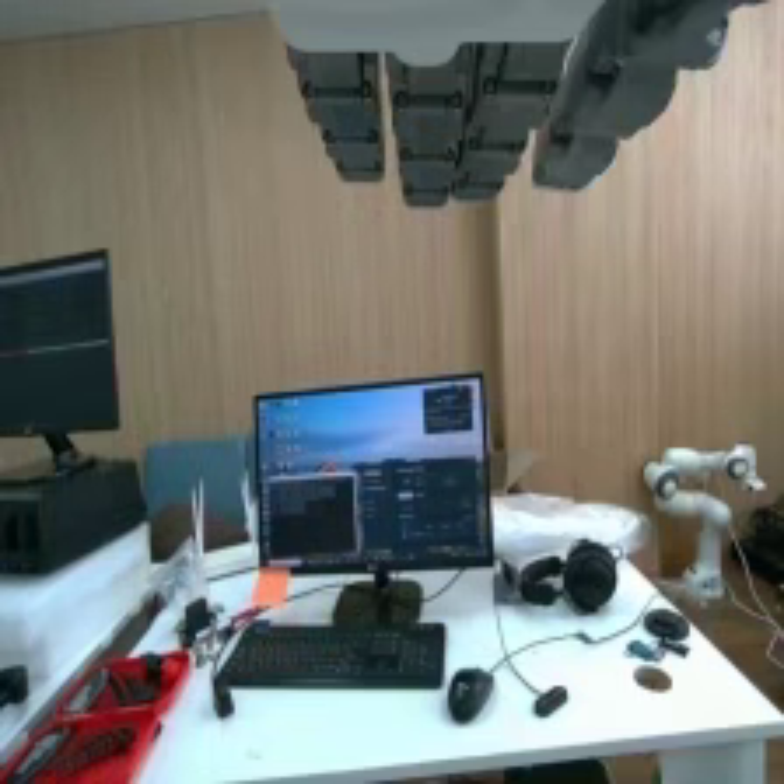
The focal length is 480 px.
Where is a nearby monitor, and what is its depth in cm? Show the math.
Location: (376, 477)
Opposite edges: (261, 506), (488, 494)
Apparent span = sqrt((488 - 261)**2 + (506 - 494)**2) = 227 px
True span ~ 53.1 cm
Distance = focal length * true span / apparent span = 480 * 53.1 / 227 = 112.3 cm
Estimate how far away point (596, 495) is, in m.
2.645
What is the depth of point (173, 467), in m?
2.669
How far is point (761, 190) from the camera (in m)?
2.679
